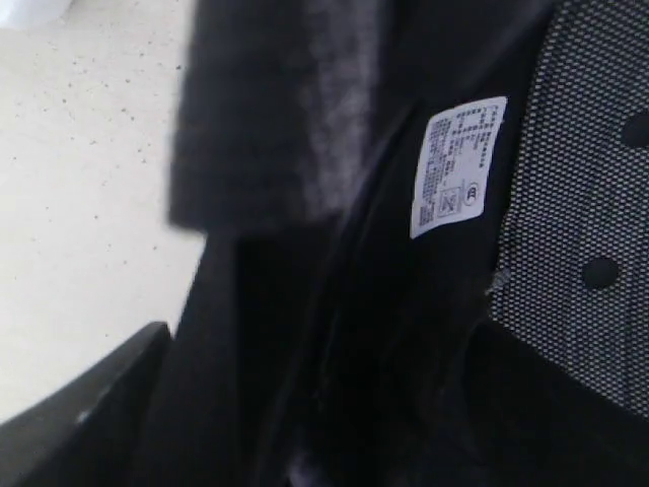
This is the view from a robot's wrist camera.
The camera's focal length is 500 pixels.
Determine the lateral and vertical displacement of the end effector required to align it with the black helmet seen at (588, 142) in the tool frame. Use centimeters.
right by 9.3 and up by 3.7
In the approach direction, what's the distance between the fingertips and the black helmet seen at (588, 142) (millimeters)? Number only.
70
